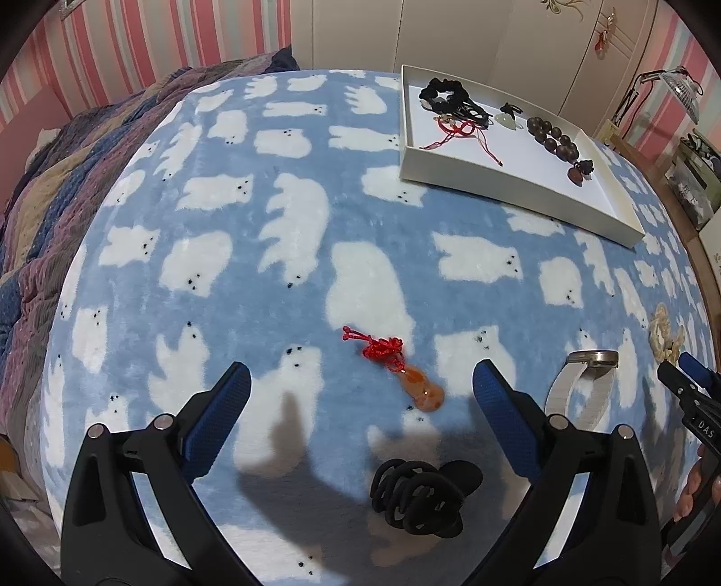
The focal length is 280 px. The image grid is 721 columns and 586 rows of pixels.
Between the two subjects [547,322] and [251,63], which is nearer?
[547,322]

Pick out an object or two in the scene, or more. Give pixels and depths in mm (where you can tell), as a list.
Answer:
- red knot (384, 348): 149 mm
- beige-strap watch (581, 387): 154 mm
- striped quilt (54, 171)
- white tray (509, 185): 206 mm

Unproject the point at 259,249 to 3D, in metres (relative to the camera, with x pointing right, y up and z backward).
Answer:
(-0.069, 0.027, -0.183)

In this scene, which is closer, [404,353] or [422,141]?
[404,353]

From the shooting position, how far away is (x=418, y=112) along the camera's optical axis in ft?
0.938

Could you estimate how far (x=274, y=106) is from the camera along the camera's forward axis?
0.270 meters

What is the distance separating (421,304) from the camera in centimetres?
17.5

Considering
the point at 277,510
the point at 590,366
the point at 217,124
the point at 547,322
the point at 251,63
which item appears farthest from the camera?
the point at 251,63

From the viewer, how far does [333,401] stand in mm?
144

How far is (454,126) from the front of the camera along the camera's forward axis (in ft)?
0.899

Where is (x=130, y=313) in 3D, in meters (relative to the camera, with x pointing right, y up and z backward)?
(-0.167, -0.018, -0.151)

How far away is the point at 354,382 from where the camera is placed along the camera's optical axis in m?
0.150

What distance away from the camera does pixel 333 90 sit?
0.975ft

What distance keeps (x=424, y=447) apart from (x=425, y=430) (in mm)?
10

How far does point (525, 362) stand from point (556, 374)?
0.032 meters

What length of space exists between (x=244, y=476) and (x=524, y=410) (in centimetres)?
14.2

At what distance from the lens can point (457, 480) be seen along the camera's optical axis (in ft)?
0.368

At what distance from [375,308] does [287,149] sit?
0.172 m
